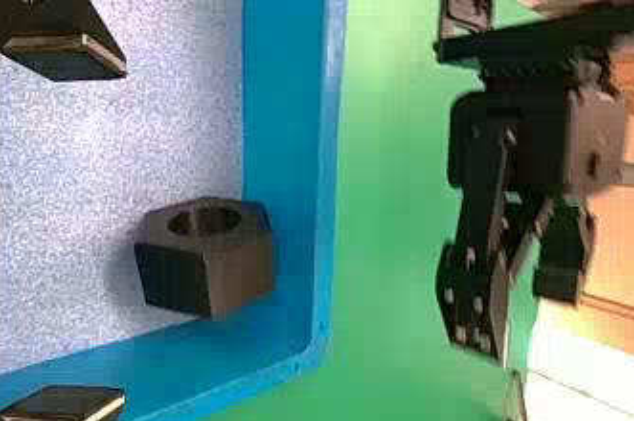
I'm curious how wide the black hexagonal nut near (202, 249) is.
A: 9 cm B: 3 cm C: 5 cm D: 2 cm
A

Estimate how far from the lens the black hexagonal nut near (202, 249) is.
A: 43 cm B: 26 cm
B

